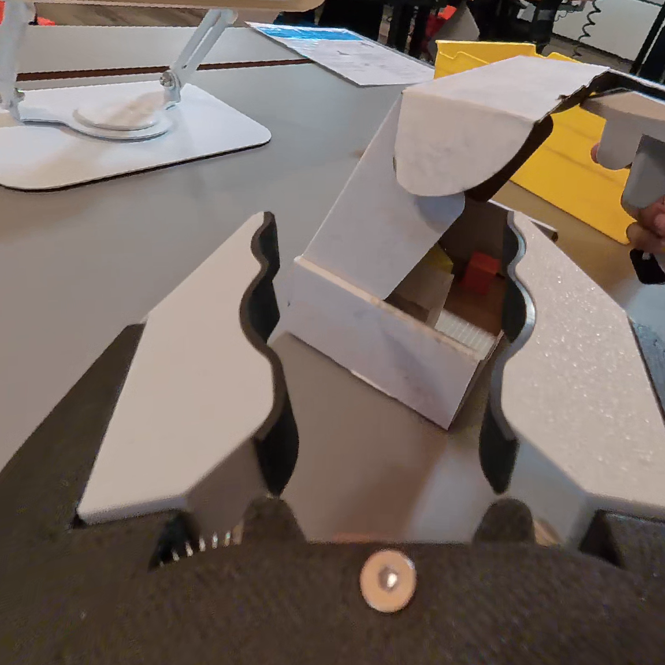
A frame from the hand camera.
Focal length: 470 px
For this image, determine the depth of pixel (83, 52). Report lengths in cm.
about 53.3 centimeters
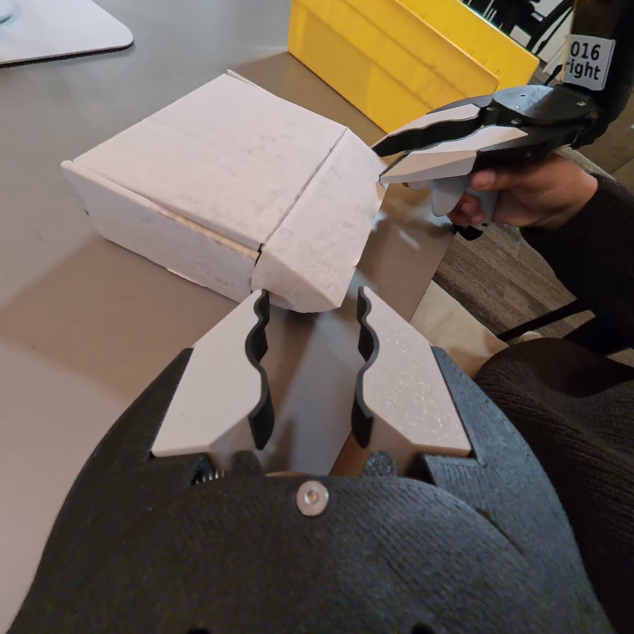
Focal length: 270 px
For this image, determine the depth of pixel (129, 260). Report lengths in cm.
about 17.3 centimeters
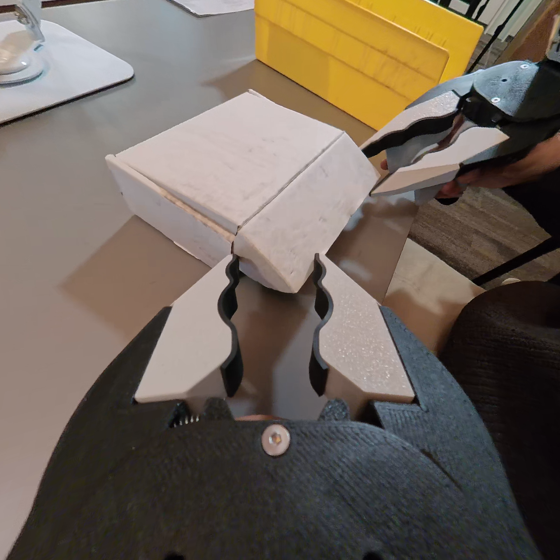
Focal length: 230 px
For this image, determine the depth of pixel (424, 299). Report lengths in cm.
about 30.8 centimeters
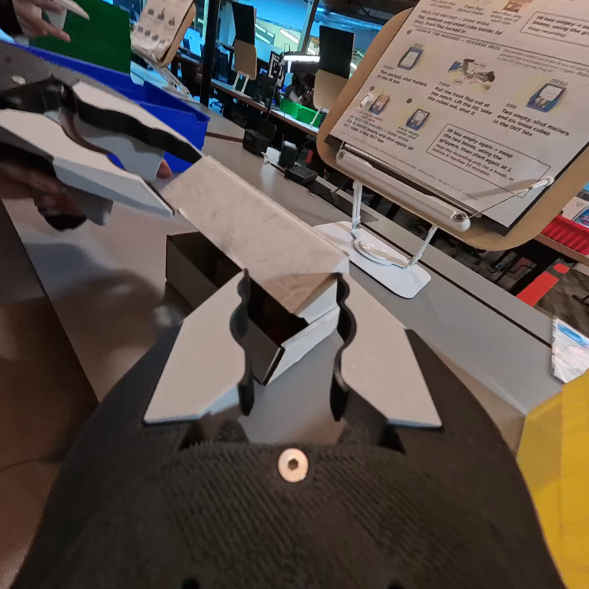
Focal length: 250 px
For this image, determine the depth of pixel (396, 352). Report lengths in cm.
about 8.1 centimeters
